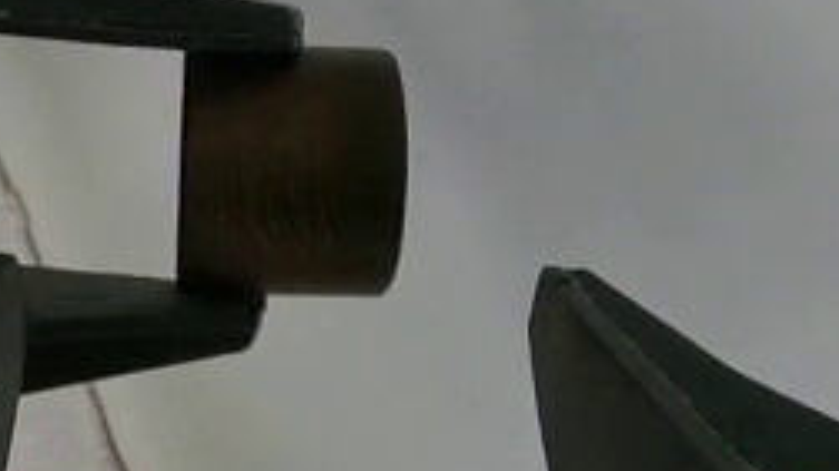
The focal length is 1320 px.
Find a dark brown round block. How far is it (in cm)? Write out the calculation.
Position in the image: (292, 151)
Opposite edges: (289, 293), (297, 56)
Apparent span = √((297 - 289)² + (293 - 56)²) = 237 px
Physical span ≈ 3.2 cm
Depth = focal length × physical span / apparent span = 1320 × 3.2 / 237 = 17.8 cm
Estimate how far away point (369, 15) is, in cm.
38.6
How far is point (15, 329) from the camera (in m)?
0.15
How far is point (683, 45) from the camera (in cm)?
33.7
